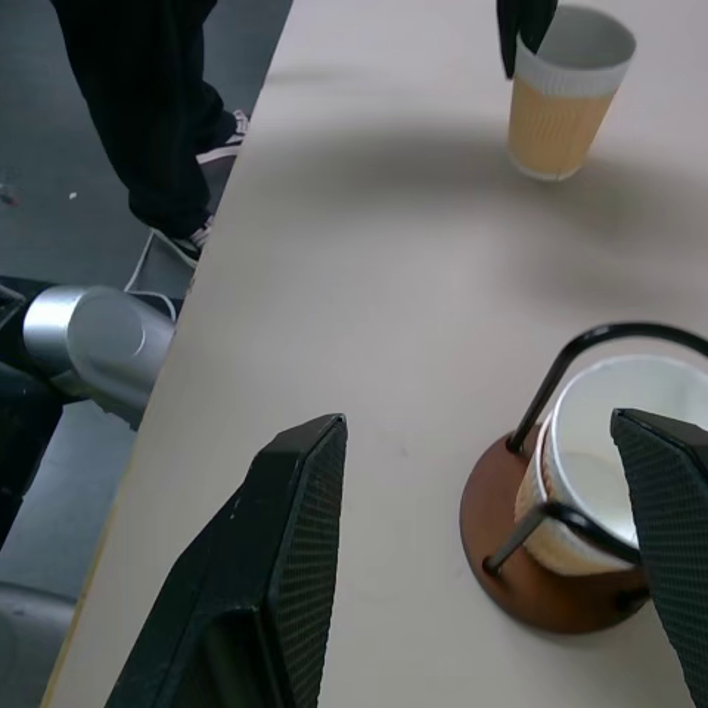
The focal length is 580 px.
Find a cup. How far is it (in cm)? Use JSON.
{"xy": [567, 81], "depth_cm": 32.4}
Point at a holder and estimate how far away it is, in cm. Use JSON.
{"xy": [547, 601], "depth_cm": 27.0}
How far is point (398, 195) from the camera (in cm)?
40.1
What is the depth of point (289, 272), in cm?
36.3
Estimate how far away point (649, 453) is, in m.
0.09
